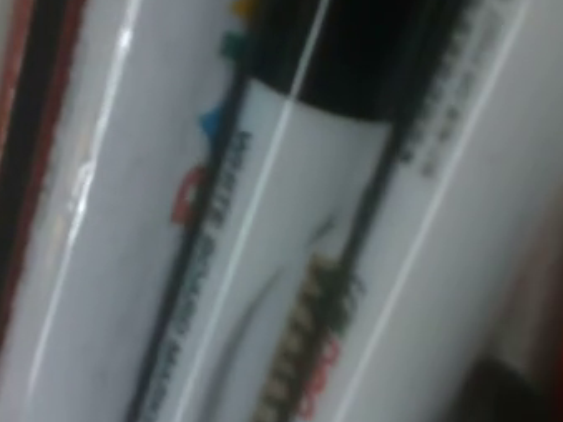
[request] How far into the scene is pixel (308, 245), counting from the camera (metres)?
[reply] 0.097 metres
[request] Compared with pixel (160, 166), is pixel (553, 236) farther from the camera?
[reply] yes
[request] The white markers @ (336, 306) closer than 0.2 metres to the lens?
[reply] yes
[request] Tell me how far into the scene pixel (185, 338) sits, measured from the camera. Measure in metres.
[reply] 0.101 metres
